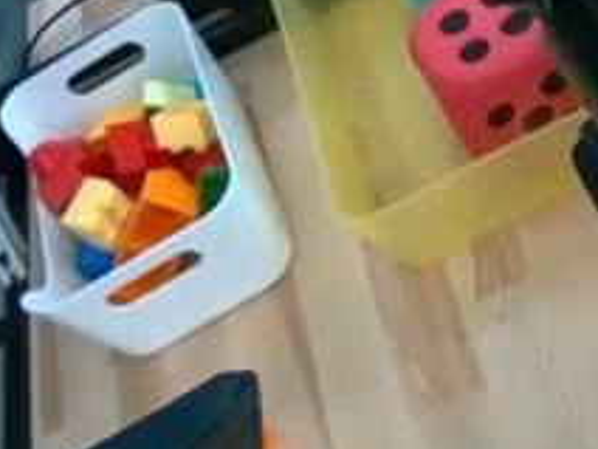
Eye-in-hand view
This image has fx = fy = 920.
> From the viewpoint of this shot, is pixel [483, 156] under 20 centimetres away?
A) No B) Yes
A) No
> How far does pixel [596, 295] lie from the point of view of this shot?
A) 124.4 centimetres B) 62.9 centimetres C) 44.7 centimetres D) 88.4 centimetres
C) 44.7 centimetres
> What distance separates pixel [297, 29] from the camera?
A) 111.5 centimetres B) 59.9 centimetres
B) 59.9 centimetres
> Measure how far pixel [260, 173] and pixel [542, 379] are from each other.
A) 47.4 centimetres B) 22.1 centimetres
B) 22.1 centimetres
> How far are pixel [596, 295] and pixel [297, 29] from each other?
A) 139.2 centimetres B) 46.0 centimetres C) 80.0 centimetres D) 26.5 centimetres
D) 26.5 centimetres
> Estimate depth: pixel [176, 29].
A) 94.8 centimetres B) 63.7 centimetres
B) 63.7 centimetres
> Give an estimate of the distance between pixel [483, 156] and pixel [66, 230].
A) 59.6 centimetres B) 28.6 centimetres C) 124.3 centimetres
B) 28.6 centimetres
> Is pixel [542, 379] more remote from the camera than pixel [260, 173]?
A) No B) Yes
A) No
